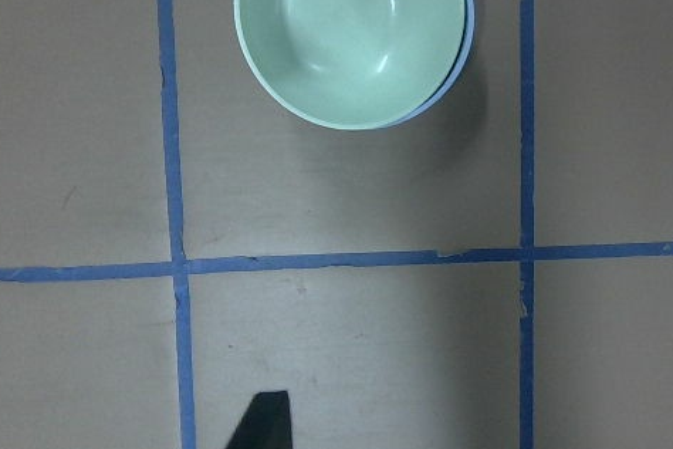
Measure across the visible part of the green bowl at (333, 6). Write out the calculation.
Actual size ≈ 13.6 cm
Opposite edges: (234, 6), (464, 6)
Size in the image = 464 - 234 = 230 px
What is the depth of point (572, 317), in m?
0.480
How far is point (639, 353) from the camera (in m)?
0.487
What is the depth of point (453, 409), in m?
0.480
